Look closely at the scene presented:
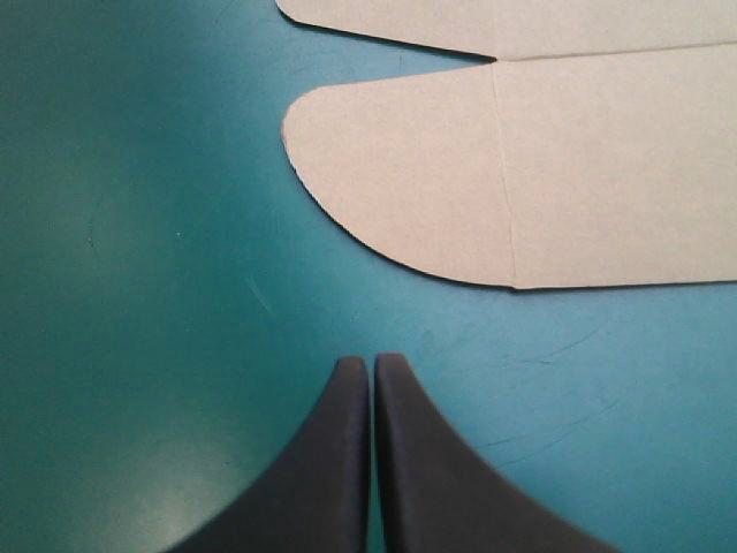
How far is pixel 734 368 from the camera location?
20.4 cm

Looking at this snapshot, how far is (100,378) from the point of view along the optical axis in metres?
0.22

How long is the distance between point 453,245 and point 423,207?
0.02 meters

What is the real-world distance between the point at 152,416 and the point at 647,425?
17.9 cm

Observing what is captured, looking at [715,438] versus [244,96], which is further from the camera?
[244,96]

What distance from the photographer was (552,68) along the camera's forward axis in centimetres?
24.2

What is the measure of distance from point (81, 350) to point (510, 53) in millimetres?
214

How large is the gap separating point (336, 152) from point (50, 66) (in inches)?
5.53

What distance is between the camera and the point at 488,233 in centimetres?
22.5

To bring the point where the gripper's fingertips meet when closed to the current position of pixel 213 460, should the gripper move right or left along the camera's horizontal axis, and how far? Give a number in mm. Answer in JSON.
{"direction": "left", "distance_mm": 57}

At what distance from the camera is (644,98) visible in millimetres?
235

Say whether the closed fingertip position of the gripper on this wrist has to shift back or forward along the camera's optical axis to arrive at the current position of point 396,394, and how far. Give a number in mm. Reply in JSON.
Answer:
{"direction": "back", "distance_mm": 23}

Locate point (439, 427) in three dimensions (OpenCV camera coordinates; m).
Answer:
(0.011, 0.027, 0.087)

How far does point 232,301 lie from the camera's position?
22.6 cm

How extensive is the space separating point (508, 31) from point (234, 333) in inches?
6.79

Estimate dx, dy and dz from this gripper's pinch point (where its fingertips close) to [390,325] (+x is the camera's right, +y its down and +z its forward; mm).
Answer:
(9, -2, 98)

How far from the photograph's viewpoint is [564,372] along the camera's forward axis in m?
0.21

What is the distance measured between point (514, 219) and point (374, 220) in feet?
0.18

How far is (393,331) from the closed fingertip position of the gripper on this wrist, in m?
0.10

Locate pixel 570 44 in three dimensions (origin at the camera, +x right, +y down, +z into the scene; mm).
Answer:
(88, -87, 245)

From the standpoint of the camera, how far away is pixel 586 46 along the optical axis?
24.4cm

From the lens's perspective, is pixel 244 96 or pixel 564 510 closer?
pixel 564 510

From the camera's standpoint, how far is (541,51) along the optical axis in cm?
24.5

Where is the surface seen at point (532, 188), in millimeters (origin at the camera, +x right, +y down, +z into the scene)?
(67, -24, 229)
